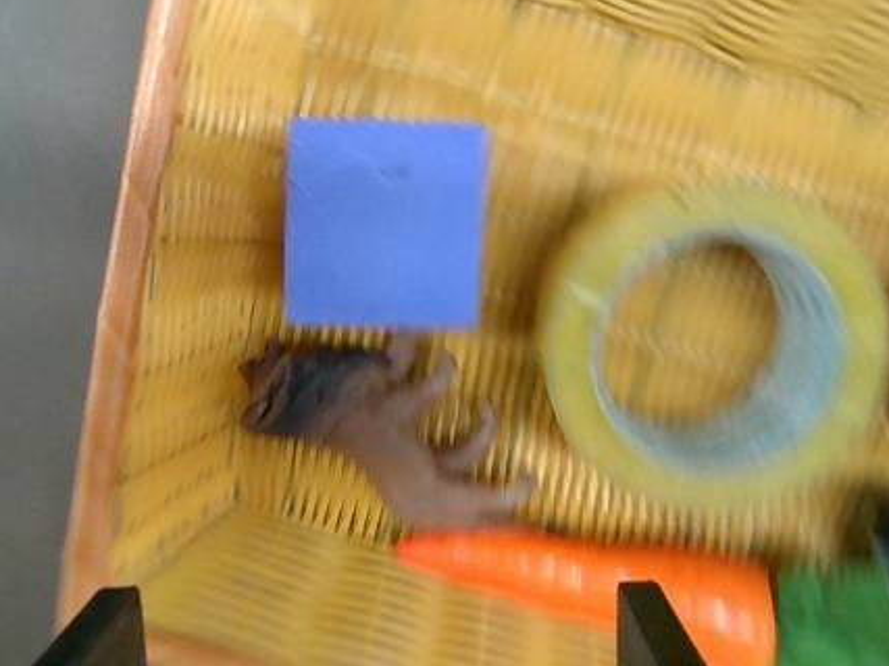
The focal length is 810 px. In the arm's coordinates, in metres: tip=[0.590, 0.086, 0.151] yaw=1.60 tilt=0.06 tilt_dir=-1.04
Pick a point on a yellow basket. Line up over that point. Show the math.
Yellow basket: at (650, 13)
Going straight down, the gripper lands at: (422, 415)
Gap right in the picture ≈ 0.080 m
Gap up in the picture ≈ 0.141 m
Picture right, in the arm's axes = (cos(yaw), sin(yaw)) = (cos(1.60), sin(1.60)) = (-0.029, 1.000)
Picture up, in the arm's axes = (-sin(yaw), cos(yaw)) = (-1.000, -0.029)
Move = gap right × picture right + gap up × picture up = 0.080 × (-0.029, 1.000) + 0.141 × (-1.000, -0.029) = (-0.143, 0.076) m
New position = tip + move = (0.590, 0.086) + (-0.143, 0.076) = (0.447, 0.162) m
Length of the move = √((-0.143)² + 0.076²) = 0.162 m
Lined up before the move (within 0.02 m)? 0.162 ≥ 0.02, so no
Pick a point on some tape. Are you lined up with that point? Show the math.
Tape: at (821, 383)
Going straight down, the gripper lands at: (422, 415)
Gap right in the picture ≈ 0.134 m
Gap up in the picture ≈ 0.016 m
Picture right, in the arm's axes = (cos(yaw), sin(yaw)) = (cos(1.60), sin(1.60)) = (-0.029, 1.000)
Picture up, in the arm's axes = (-sin(yaw), cos(yaw)) = (-1.000, -0.029)
Move = gap right × picture right + gap up × picture up = 0.134 × (-0.029, 1.000) + 0.016 × (-1.000, -0.029) = (-0.020, 0.134) m
New position = tip + move = (0.590, 0.086) + (-0.020, 0.134) = (0.570, 0.220) m
Length of the move = √((-0.020)² + 0.134²) = 0.135 m
Lined up (within 0.02 m)? 0.135 ≥ 0.02, so no
